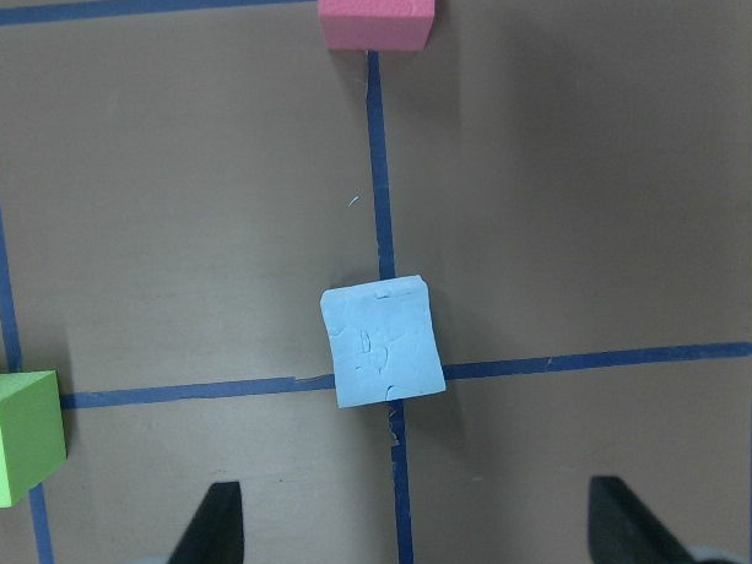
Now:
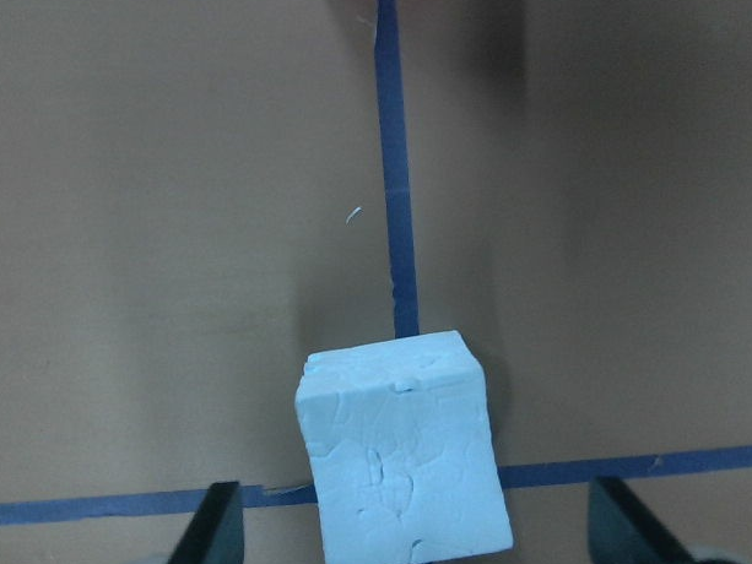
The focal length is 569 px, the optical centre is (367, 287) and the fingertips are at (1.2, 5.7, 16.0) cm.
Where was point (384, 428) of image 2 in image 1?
[370, 319]
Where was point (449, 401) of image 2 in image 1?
[408, 303]
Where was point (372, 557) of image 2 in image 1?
[364, 395]
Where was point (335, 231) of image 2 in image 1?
[342, 212]
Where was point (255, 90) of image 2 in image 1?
[292, 122]
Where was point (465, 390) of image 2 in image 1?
[417, 296]
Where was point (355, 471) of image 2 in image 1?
[354, 344]
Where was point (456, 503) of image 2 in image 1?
[413, 363]
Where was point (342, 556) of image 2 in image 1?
[347, 395]
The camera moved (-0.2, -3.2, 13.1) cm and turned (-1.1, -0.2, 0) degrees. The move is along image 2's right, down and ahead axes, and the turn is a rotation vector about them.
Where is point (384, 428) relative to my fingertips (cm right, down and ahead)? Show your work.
In image 1: (370, 319)
Lens distortion: small
Without the rotation = (370, 319) rotated by (1.1, 0.2, 0) degrees = (372, 308)
Shift in y = 308 - 428 = -120 px
Pixels from centre = 308 - 287 = 21 px
Depth = (focal length * move down - pixels from centre * move ahead) / shift = (569 * (-3.2) - 21 * 13.1) / (-120) = (-1820.8 - 275.1) / (-120) = -2095.9 / (-120) = 17.5 cm
Right of the camera = (x - centre x) * depth / focal length = (384 - 367) * 17.5 / 569 = 0.5 cm
Down from the camera = (y - centre y) * depth / focal length = (428 - 287) * 17.5 / 569 = 4.3 cm
From the fingertips = (right, down, depth) - fingertips = (0.5, 4.3, 17.5) - (1.2, 5.7, 16.0) = (-0.7, -1.4, 1.5) cm
Between the fingers? no
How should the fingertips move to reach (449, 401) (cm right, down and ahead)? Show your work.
In image 1: (408, 303)
Lens distortion: small
Without the rotation = (408, 303) rotated by (1.1, 0.2, 0) degrees = (410, 292)
Shift in y = 292 - 401 = -109 px
Pixels from centre = 292 - 287 = 5 px
Depth = (focal length * move down - pixels from centre * move ahead) / shift = (569 * (-3.2) - 5 * 13.1) / (-109) = (-1820.8 - 65.5) / (-109) = -1886.3 / (-109) = 17.3 cm
Right of the camera = (x - centre x) * depth / focal length = (449 - 367) * 17.3 / 569 = 2.5 cm
Down from the camera = (y - centre y) * depth / focal length = (401 - 287) * 17.3 / 569 = 3.5 cm
From the fingertips = (right, down, depth) - fingertips = (2.5, 3.5, 17.3) - (1.2, 5.7, 16.0) = (1.3, -2.2, 1.3) cm
Between the fingers? no
